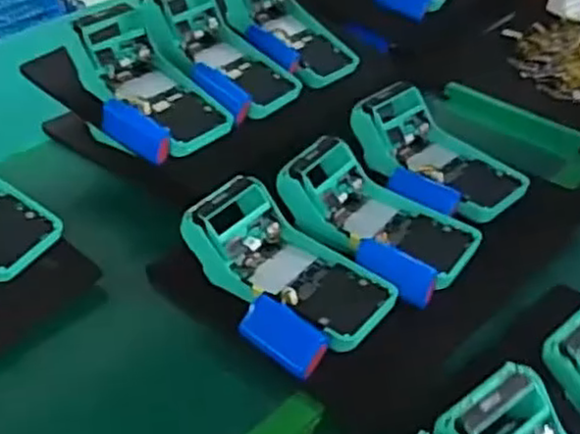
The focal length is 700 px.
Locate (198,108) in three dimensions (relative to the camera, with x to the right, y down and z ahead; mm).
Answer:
(-89, -106, 697)

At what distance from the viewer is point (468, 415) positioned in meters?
0.41

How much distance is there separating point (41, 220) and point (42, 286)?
0.06 m

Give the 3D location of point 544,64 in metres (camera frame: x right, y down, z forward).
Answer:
(0.312, -0.187, 0.864)

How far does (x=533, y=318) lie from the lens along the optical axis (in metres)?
0.53

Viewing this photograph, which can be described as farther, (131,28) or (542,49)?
(542,49)

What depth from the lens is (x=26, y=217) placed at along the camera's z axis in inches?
23.77

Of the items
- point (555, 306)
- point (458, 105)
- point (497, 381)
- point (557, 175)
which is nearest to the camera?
point (497, 381)

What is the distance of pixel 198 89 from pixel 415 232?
267mm

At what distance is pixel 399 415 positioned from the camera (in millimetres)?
472

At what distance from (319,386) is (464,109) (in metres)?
0.43

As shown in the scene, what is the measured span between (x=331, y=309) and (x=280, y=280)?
0.165 feet

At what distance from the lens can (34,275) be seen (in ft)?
1.90

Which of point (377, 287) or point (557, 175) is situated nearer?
point (377, 287)

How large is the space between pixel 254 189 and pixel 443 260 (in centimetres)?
16.6

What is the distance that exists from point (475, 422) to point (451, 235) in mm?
222

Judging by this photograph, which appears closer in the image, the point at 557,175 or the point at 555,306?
the point at 555,306

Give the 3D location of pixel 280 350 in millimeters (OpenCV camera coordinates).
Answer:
(-7, 98, 507)

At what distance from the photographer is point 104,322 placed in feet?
1.96

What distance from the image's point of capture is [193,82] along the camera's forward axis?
71.5cm

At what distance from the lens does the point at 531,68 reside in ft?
2.83

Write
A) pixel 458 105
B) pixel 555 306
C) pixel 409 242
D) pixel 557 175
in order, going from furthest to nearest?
pixel 458 105
pixel 557 175
pixel 409 242
pixel 555 306

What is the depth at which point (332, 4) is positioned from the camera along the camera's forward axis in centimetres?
93.3
